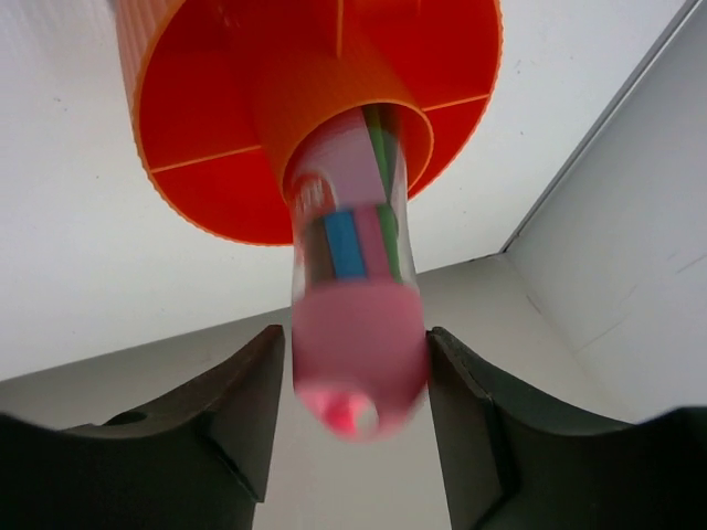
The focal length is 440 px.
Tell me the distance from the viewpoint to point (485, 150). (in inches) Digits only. 15.4
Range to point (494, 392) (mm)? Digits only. 87
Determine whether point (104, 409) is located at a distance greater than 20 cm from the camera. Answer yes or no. Yes.
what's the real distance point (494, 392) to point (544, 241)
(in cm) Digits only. 58.0
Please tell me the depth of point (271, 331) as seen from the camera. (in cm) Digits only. 13.7
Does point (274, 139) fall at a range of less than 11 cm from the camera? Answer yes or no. No.
